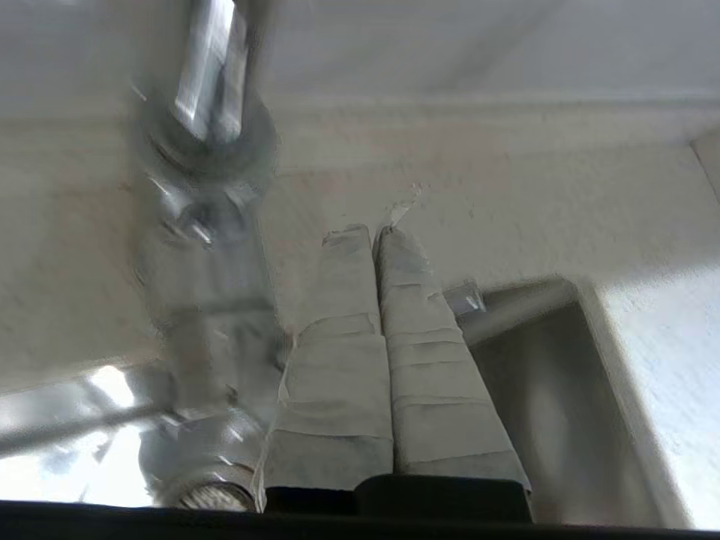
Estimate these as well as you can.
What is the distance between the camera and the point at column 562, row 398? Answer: about 38.1 centimeters
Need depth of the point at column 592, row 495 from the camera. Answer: about 36.8 centimeters
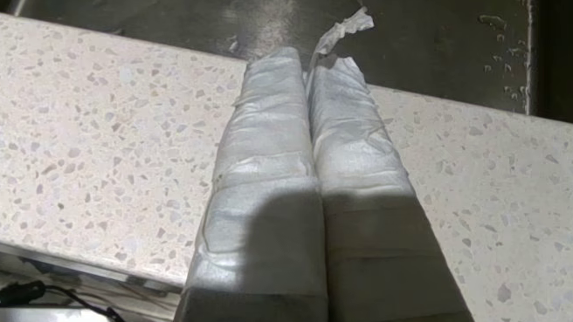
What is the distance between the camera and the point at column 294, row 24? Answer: about 51.3 centimeters
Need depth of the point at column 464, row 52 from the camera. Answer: about 51.0 centimeters
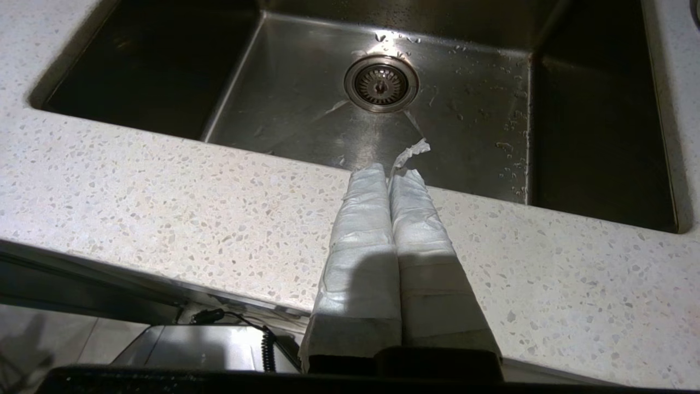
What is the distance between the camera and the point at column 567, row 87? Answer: about 45.8 centimeters
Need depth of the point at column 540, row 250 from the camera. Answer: about 22.6 centimeters
